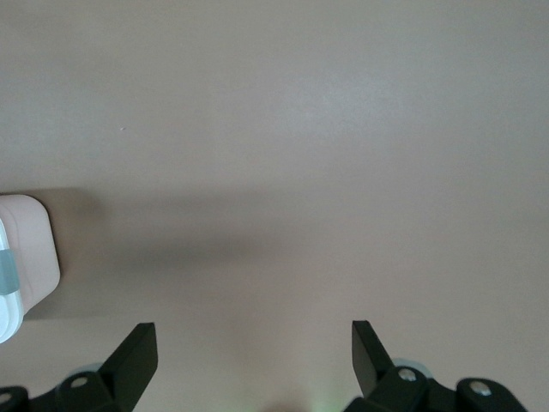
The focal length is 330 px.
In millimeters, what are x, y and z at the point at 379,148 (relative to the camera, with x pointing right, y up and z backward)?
(177, 101, -571)

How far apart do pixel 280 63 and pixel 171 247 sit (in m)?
0.379

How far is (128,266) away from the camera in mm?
629

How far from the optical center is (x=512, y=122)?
0.553 meters

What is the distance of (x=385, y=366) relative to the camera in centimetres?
12.0

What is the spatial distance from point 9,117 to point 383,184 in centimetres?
67.1

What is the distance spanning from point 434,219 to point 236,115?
1.295 feet

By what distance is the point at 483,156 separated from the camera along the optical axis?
1.858 ft

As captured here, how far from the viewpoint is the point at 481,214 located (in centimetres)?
58.6

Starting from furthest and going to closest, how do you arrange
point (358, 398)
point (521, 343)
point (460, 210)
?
point (521, 343)
point (460, 210)
point (358, 398)

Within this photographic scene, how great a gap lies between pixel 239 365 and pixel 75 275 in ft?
1.198

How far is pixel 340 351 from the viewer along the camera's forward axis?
0.649 meters

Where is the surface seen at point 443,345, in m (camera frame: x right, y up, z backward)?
(0.325, -0.268, -0.639)

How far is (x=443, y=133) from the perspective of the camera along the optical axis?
0.562 metres

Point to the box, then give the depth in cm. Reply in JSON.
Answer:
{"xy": [25, 249], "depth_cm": 52.5}

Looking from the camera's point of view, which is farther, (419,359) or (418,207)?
(419,359)

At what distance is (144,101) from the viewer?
1.866 feet

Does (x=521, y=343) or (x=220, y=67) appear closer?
(x=220, y=67)
